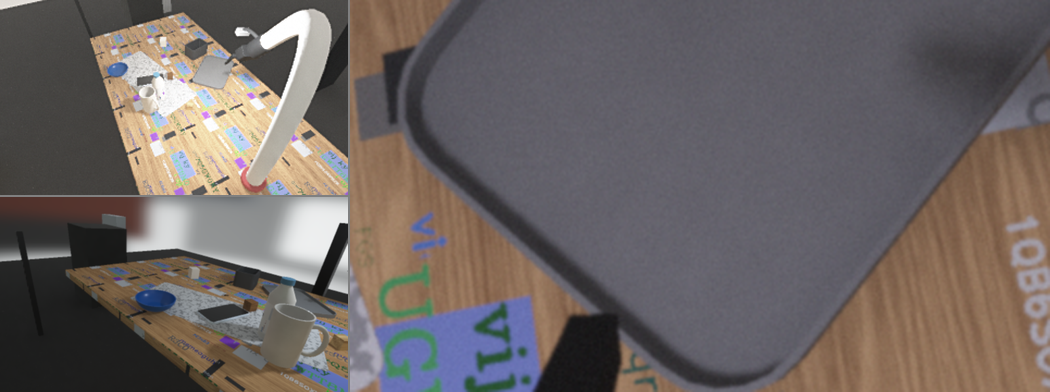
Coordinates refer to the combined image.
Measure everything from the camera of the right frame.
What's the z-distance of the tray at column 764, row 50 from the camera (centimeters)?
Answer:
Estimated at 31 cm.
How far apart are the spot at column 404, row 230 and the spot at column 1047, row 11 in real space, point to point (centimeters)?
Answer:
Roughly 24 cm.
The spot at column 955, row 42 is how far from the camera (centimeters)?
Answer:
29 cm.
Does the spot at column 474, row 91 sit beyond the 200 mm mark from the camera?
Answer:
yep
